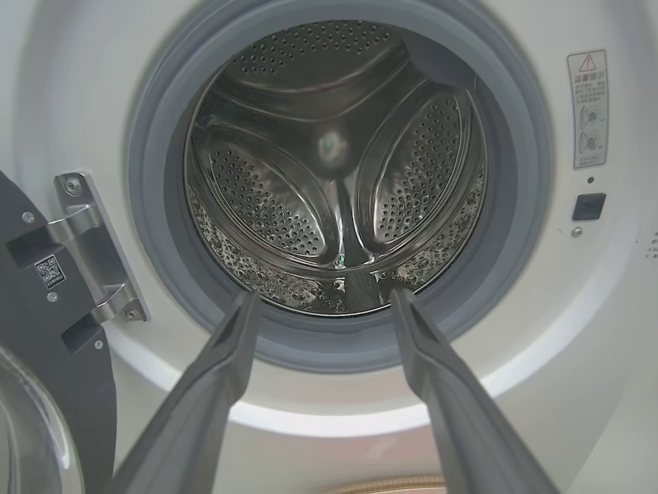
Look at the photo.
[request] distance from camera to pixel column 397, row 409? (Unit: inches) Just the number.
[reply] 13
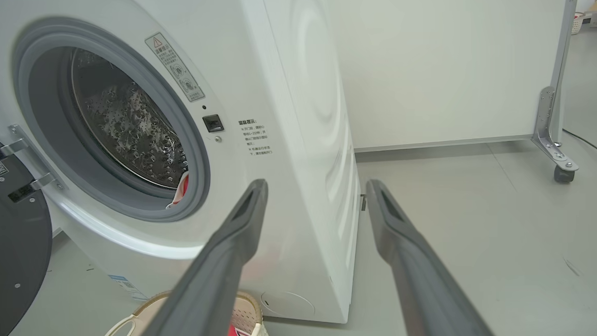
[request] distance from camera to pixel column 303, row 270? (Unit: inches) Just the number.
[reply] 16
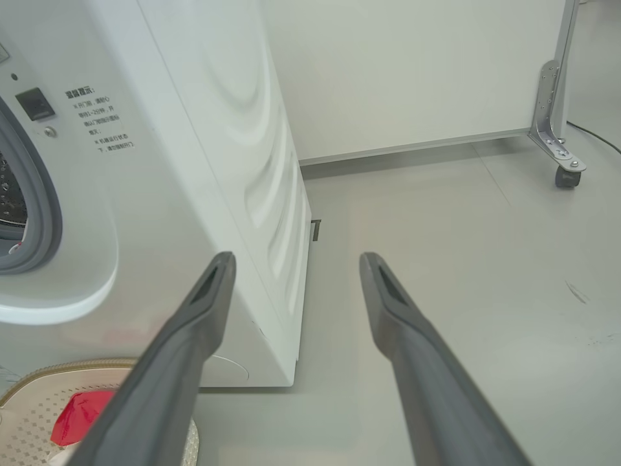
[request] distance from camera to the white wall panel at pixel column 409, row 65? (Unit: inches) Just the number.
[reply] 30
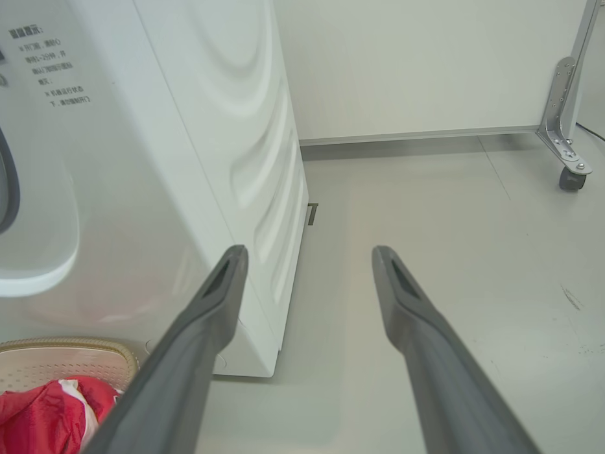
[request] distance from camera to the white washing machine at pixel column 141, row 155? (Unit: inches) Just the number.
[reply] 8
